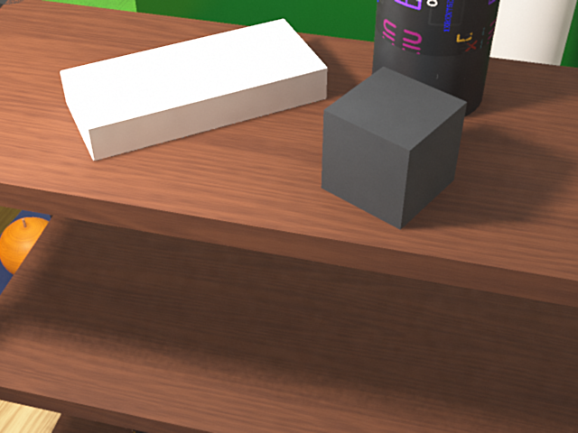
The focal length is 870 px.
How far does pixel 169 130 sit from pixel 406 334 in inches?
8.99

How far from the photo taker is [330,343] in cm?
56.4

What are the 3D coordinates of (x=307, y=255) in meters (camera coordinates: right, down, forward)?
(0.008, 0.018, 0.395)

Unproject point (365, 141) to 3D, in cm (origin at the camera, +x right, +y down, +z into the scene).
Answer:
(3.3, -3.2, 37.3)

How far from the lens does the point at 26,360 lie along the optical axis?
0.554 metres

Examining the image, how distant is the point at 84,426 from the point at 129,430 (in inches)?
1.51

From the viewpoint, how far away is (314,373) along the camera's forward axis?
547 millimetres

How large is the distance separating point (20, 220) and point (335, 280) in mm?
387

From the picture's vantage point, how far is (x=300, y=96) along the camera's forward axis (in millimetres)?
454

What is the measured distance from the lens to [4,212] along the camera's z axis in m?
1.414

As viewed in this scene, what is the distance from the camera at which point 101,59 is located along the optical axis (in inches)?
19.42

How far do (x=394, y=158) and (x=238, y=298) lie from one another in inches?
9.95

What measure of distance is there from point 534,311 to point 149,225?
11.66 inches

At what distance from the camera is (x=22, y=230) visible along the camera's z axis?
0.838m

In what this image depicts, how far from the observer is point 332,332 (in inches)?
22.48

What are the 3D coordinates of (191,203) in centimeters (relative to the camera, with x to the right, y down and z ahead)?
(-4.5, -0.6, 40.2)

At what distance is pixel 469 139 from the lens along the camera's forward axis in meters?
0.438
